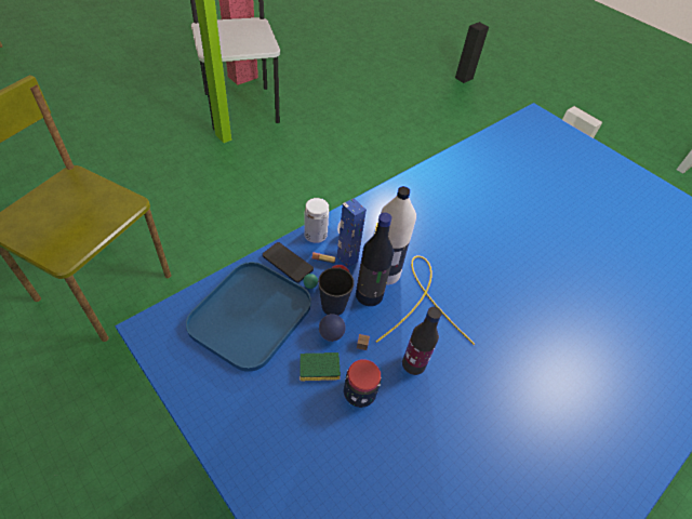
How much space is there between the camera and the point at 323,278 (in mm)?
1233

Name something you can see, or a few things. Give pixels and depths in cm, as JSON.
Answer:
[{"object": "box", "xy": [350, 231], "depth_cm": 126.2}, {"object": "tray", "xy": [249, 316], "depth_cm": 124.4}, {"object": "bottle", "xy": [375, 264], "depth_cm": 115.9}, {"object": "sponge", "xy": [319, 367], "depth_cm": 114.7}]

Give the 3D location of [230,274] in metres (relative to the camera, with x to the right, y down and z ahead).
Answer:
(-0.308, 0.039, 1.304)

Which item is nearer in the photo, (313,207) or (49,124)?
(313,207)

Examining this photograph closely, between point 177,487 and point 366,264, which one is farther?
point 177,487

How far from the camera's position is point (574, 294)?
137.8cm

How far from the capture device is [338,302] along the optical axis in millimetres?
1201

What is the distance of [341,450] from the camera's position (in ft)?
3.457

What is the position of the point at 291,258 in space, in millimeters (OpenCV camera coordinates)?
(-153, -2, 1367)

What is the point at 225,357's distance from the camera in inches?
45.24

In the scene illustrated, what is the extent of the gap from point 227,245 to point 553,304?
1543 mm

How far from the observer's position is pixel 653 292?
1407mm

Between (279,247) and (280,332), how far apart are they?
0.910 ft

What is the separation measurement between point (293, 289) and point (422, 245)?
411 mm

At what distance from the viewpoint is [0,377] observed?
6.113 feet

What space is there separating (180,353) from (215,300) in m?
0.165

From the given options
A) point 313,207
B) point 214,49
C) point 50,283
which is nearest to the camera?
point 313,207

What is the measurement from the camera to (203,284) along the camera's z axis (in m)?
1.297
